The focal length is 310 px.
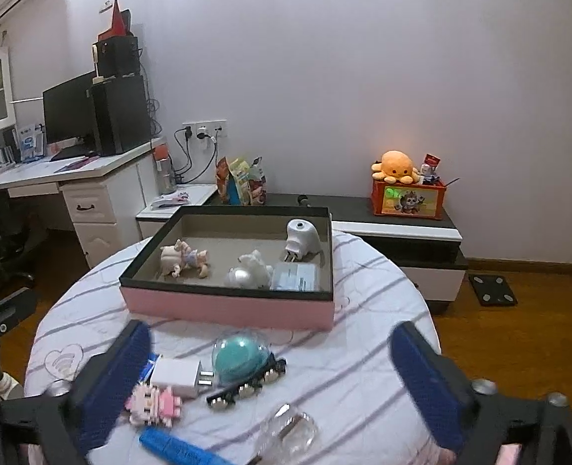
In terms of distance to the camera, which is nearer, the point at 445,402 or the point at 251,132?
the point at 445,402

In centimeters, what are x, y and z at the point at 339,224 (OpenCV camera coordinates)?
(22.3, -3.2, 126.6)

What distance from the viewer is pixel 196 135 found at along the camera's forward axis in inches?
59.19

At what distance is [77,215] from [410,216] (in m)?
1.548

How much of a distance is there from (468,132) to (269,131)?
1.009m

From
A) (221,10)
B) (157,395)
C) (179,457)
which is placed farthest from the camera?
(221,10)

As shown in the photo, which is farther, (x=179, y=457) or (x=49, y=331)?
(x=49, y=331)

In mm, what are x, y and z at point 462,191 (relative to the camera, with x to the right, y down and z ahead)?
(934, -218, 1425)

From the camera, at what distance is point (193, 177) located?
5.310 ft

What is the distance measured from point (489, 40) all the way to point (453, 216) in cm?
97.3

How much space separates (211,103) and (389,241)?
1073mm

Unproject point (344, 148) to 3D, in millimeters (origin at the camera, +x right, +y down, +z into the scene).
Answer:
(285, -409, 1438)

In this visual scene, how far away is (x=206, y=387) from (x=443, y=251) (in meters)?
1.201

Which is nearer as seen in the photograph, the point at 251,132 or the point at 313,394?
the point at 313,394

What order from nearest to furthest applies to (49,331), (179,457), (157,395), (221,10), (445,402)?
(445,402)
(179,457)
(157,395)
(49,331)
(221,10)

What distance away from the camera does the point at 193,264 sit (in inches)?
17.65

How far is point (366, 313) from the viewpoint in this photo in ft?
1.237

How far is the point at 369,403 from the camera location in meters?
0.262

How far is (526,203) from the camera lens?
1.364 m

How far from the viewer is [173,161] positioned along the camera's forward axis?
5.224 feet

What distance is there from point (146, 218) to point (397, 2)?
1572mm

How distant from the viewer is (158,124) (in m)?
1.513

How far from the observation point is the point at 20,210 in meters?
1.531
